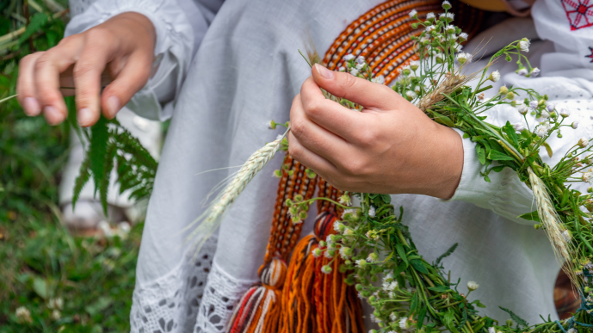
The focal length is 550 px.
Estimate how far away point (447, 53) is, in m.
0.443
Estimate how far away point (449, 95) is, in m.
0.445
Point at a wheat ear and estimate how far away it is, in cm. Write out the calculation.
Position in the image: (231, 194)
Edge pixels: (189, 244), (287, 129)
Size in the image = √((287 - 189)² + (244 - 129)²) = 151 px
True size ≈ 11.5 cm
Distance = focal length · true size / size in the image = 550 · 11.5 / 151 = 41.9 cm
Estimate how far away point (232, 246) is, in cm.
60.0
